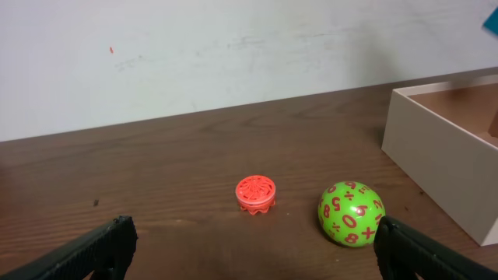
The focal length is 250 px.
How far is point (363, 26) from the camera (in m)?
0.551
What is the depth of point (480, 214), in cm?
24.4
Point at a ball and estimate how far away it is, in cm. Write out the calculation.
Location: (352, 210)
Opposite edges: (337, 241), (362, 183)
Apparent size = √((362 - 337)² + (241 - 183)²) = 63 px
Physical size ≈ 6.2 cm
Depth = focal length · physical size / apparent size = 250 · 6.2 / 63 = 24.6 cm
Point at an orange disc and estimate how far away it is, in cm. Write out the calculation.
Location: (254, 190)
Opposite edges: (236, 194), (275, 194)
Apparent size = 275 - 236 = 39 px
Physical size ≈ 4.9 cm
Depth = focal length · physical size / apparent size = 250 · 4.9 / 39 = 31.4 cm
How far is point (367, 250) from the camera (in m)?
0.260
